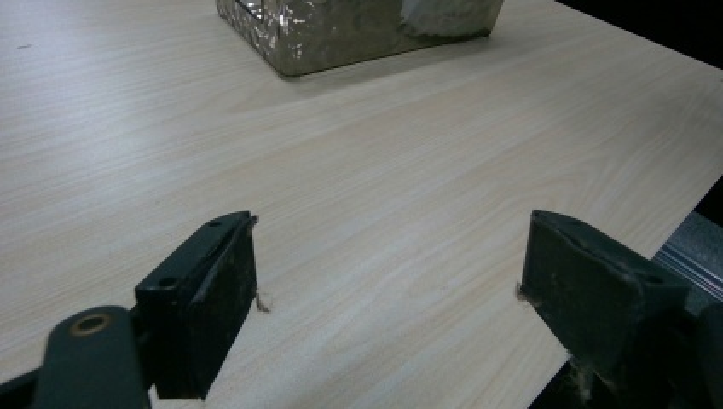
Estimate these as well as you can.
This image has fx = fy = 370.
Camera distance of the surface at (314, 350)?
15.6 cm
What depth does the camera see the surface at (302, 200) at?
21.3 cm
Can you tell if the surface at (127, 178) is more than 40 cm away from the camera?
No
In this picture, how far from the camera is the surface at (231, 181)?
21.6 cm
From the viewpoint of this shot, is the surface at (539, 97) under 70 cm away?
Yes
